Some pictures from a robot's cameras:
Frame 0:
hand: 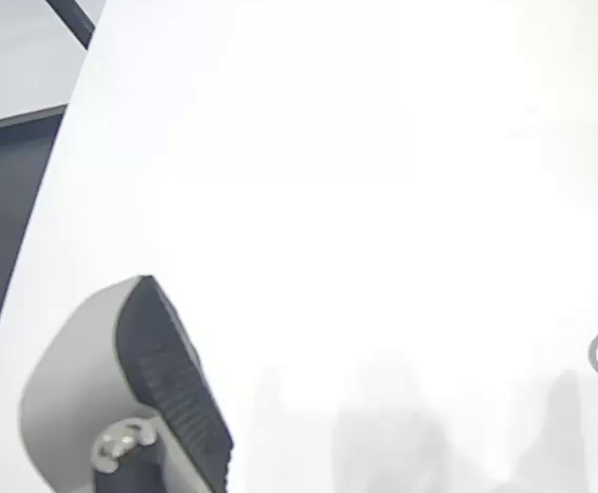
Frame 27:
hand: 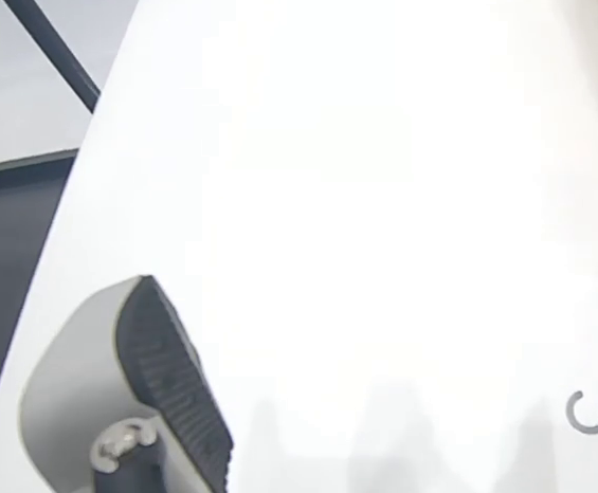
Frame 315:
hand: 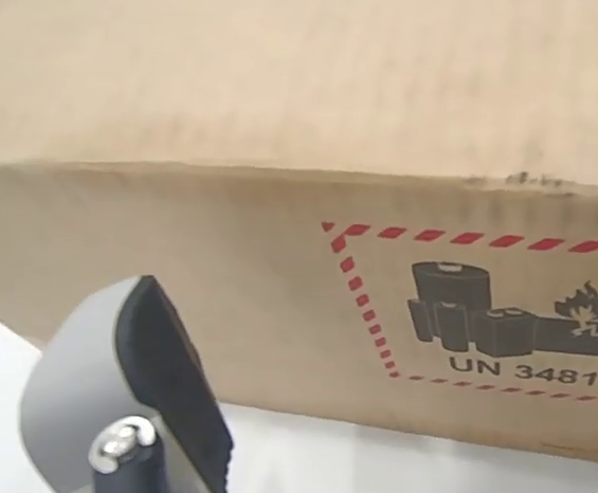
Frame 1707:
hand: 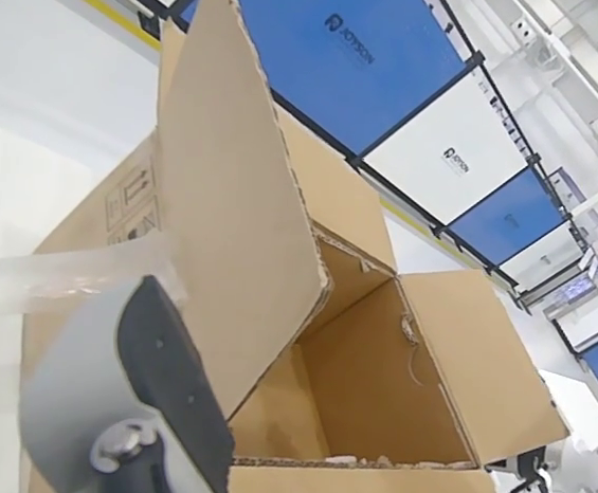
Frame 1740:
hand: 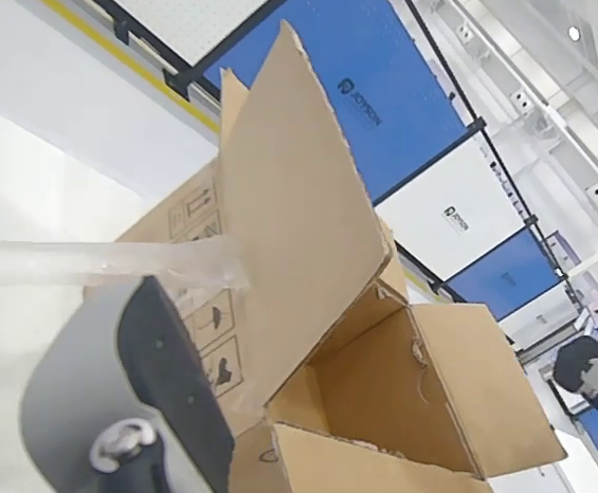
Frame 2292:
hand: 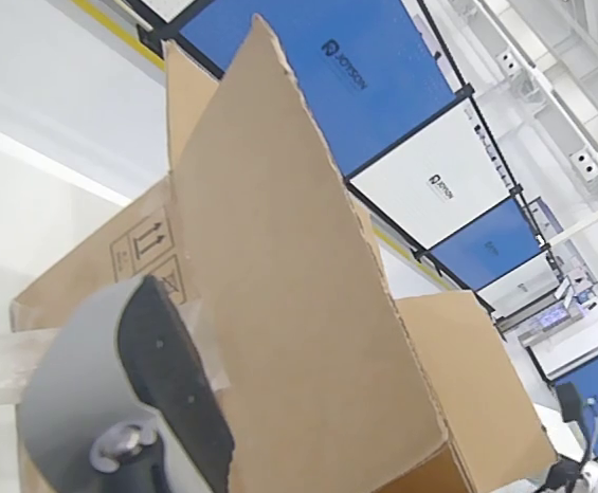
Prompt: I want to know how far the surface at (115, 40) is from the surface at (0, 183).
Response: 78.2 inches.

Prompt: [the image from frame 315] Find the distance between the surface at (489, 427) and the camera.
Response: 7.4 inches.

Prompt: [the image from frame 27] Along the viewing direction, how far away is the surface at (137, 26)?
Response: 17.8 inches.

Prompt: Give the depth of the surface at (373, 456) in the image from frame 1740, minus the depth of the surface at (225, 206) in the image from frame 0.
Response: 1.6 inches.

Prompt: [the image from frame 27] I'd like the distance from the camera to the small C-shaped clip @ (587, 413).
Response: 7.2 inches.

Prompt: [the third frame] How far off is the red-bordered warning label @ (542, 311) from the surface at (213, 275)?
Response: 3.4 inches.

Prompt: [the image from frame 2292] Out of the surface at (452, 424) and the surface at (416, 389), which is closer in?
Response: The surface at (416, 389).

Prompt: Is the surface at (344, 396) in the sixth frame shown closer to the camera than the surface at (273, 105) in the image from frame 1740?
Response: Yep.

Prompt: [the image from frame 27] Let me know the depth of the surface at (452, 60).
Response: 13.0 inches.

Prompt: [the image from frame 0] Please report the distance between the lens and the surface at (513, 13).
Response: 10.9 inches.

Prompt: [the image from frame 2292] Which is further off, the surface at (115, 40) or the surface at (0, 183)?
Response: The surface at (115, 40).

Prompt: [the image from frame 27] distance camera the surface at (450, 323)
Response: 8.9 inches.

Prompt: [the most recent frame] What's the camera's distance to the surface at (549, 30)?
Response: 269.0 inches.

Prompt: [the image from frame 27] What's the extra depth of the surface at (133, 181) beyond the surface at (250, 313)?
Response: 3.2 inches.

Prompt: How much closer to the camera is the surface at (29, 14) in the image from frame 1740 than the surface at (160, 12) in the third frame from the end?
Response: 16.8 inches.

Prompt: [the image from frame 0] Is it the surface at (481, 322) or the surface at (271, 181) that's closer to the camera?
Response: The surface at (481, 322).

